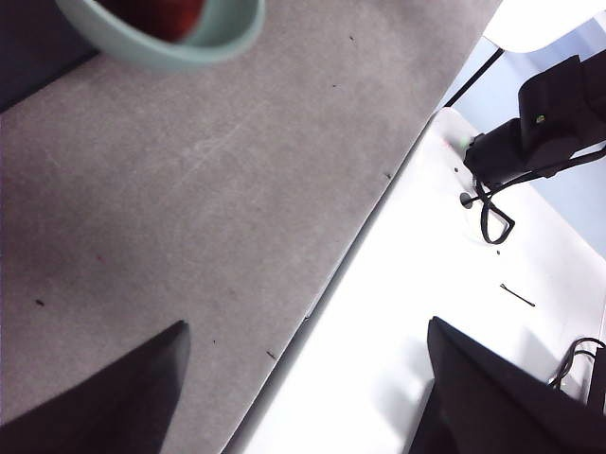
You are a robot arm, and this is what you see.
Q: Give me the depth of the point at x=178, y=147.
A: 33.7 cm
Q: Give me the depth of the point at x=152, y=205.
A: 31.5 cm
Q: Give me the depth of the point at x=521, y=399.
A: 7.8 cm
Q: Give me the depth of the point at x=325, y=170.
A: 40.3 cm
